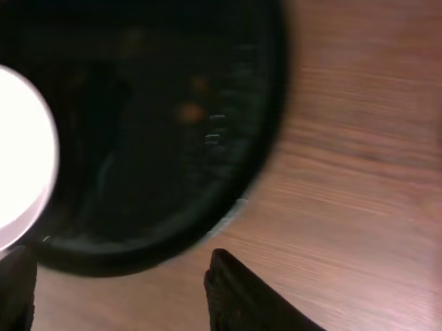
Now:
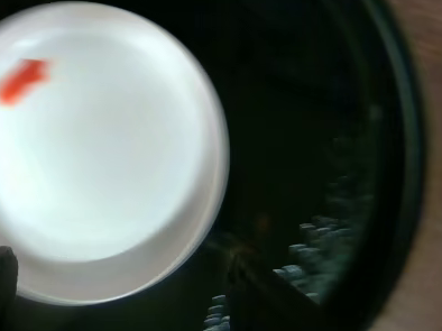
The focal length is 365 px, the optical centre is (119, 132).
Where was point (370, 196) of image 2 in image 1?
[265, 40]
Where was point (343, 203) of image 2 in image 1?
[249, 52]
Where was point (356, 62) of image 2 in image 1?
out of view
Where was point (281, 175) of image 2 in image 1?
[200, 50]
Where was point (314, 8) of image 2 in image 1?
out of view
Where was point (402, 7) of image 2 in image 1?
out of view
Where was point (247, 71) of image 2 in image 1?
out of view
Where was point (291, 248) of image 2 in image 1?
[223, 98]
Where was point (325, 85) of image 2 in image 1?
out of view
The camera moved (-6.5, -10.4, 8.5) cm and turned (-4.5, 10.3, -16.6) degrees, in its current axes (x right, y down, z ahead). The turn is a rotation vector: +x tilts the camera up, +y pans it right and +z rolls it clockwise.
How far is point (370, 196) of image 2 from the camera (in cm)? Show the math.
Match in image 1: (265, 40)
Lens distortion: small
Corrected for the turn = (265, 40) rotated by (4.5, -10.3, 16.6) degrees = (219, 51)
Parallax in x = 219 - 370 = -151 px
Pixels from centre = 219 - 119 = 100 px
Depth = (focal length × move right - pixels from centre × move ahead) / parallax = (365 × (-6.5) - 100 × 8.5) / (-151) = (-2372.5 - 850) / (-151) = -3222.5 / (-151) = 21.3 cm
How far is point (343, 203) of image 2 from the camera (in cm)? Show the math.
Match in image 1: (249, 52)
Lens distortion: small
Corrected for the turn = (249, 52) rotated by (4.5, -10.3, 16.6) degrees = (202, 57)
Parallax in y = 57 - 203 = -146 px
Pixels from centre = 57 - 132 = -75 px
Depth = (focal length × move down - pixels from centre × move ahead) / parallax = (365 × (-10.4) - (-75) × 8.5) / (-146) = (-3796 - (-637.5)) / (-146) = -3158.5 / (-146) = 21.6 cm
